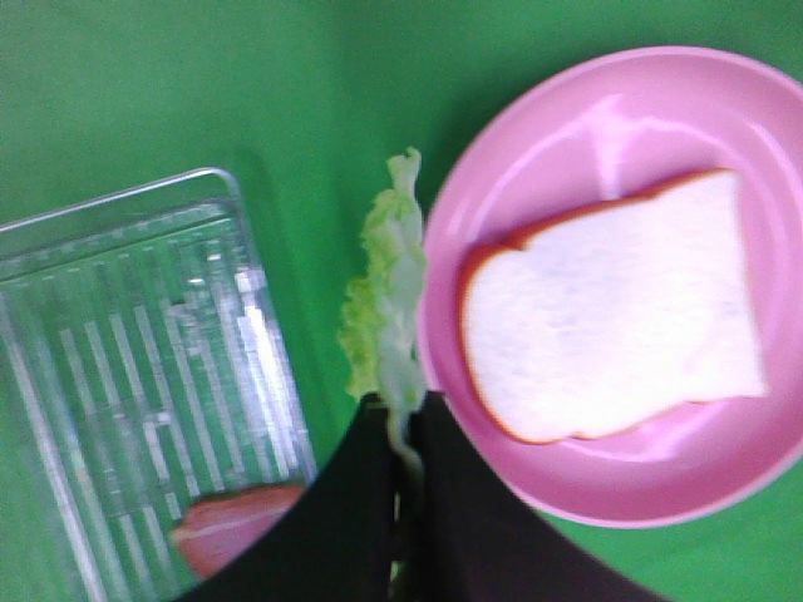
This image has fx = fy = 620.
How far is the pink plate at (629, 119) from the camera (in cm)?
26.2
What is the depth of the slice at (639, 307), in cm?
27.2
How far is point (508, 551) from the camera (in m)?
0.068
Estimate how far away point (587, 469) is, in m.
0.292
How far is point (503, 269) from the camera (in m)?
0.265
